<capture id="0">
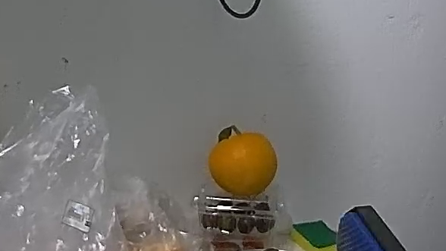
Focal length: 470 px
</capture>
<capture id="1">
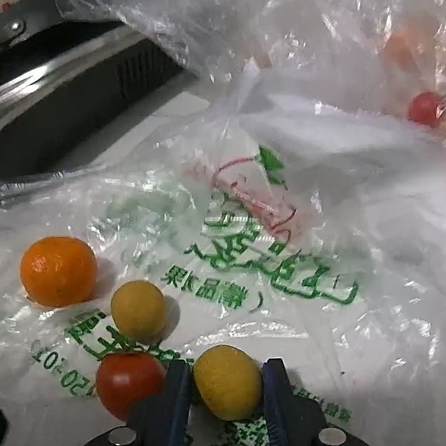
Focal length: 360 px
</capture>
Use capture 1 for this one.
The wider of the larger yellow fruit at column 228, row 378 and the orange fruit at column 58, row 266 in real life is the orange fruit.
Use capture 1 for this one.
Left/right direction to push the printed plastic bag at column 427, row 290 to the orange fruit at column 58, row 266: left.
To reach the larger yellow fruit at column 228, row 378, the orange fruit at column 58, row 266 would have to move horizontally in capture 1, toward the right.
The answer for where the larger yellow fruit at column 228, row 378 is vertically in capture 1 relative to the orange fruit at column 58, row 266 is down.
